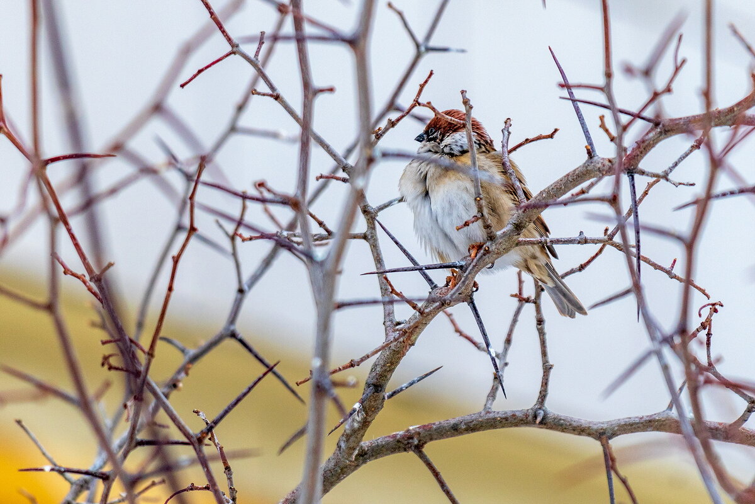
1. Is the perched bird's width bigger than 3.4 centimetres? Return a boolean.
true
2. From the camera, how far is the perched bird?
That's 55.1 centimetres.
